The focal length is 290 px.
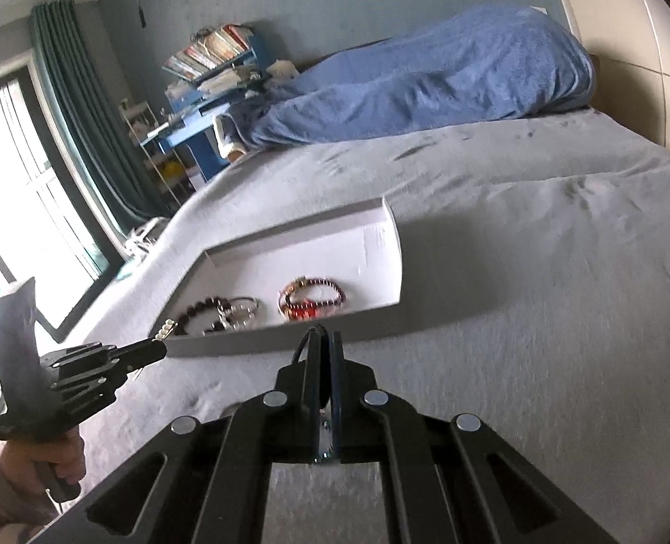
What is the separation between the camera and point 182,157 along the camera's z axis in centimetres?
198.3

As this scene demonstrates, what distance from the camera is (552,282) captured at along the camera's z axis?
214mm

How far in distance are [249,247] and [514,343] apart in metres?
0.364

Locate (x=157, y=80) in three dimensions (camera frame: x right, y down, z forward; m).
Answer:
(-1.330, -1.464, 1.555)

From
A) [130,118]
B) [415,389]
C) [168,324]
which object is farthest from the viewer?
[130,118]

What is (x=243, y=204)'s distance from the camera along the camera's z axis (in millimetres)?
658

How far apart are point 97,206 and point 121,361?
82.51 inches

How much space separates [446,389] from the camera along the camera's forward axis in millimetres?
184

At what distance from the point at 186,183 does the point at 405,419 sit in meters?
2.431

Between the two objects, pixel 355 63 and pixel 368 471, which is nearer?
pixel 368 471

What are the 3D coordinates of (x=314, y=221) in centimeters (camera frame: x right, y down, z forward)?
(-2.7, -6.8, 39.0)

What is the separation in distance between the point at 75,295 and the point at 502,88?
2.608 metres

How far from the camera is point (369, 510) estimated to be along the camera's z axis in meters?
0.132

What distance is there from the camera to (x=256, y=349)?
26.6cm

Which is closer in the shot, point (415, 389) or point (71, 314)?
point (415, 389)

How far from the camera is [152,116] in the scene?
5.696ft

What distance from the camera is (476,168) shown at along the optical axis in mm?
437

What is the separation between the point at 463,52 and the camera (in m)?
0.687

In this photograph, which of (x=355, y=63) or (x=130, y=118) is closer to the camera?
(x=355, y=63)

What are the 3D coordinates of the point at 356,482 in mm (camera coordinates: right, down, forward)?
(15, 134, 151)

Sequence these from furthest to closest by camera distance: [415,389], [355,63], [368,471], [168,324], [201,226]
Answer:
[355,63], [201,226], [168,324], [415,389], [368,471]

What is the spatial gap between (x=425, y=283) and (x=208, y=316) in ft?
0.859

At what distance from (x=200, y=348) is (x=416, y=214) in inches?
12.42
